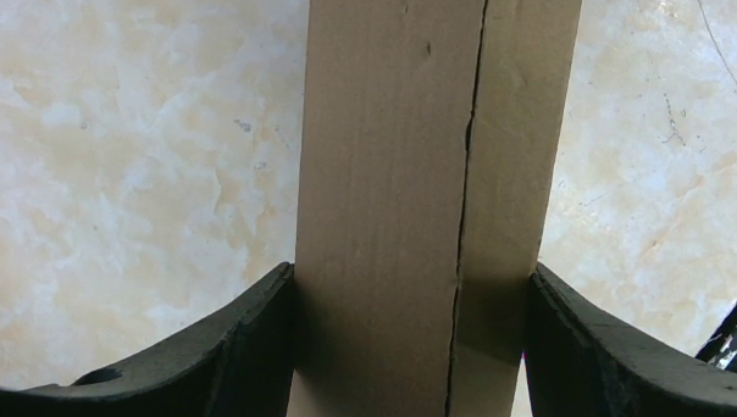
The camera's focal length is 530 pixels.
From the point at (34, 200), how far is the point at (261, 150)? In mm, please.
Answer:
151 mm
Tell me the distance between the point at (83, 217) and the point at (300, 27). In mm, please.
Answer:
182 mm
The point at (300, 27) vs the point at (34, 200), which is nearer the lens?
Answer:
the point at (300, 27)
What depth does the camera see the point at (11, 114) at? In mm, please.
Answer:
334 mm
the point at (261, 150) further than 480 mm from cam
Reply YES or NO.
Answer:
NO
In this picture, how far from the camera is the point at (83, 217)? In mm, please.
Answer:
343 mm
